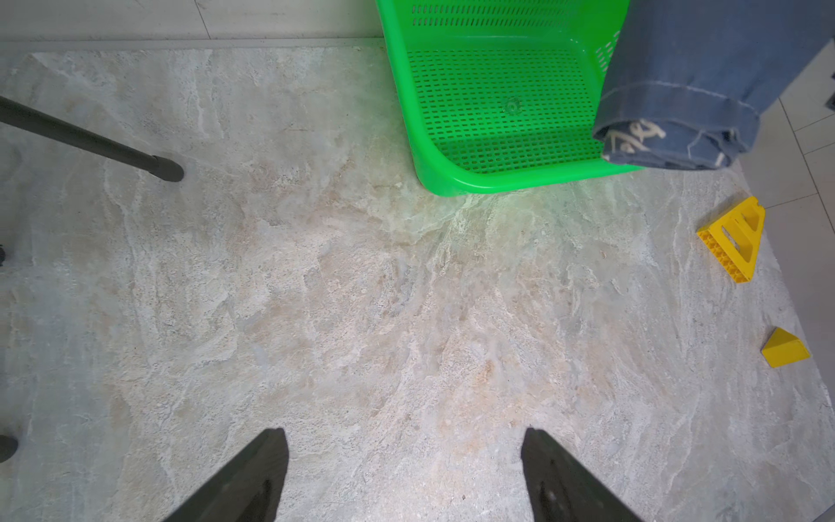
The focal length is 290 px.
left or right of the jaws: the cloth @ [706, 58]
right
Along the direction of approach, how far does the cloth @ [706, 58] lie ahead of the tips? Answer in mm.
129 mm
